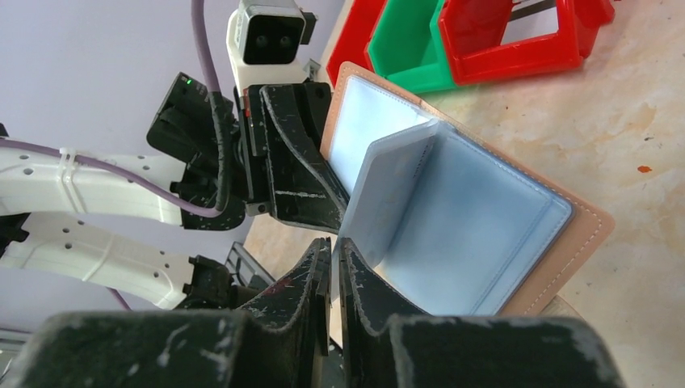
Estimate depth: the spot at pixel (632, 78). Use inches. The spot at pixel (632, 78) sits about 9.9 inches away.
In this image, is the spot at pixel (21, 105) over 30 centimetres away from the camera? Yes
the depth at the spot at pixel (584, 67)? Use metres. Approximately 0.284 metres.
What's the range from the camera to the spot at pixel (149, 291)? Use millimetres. Somewhere near 447 millimetres.
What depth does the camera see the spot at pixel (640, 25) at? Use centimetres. It's 26.1 centimetres away.
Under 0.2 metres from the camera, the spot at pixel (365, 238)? Yes
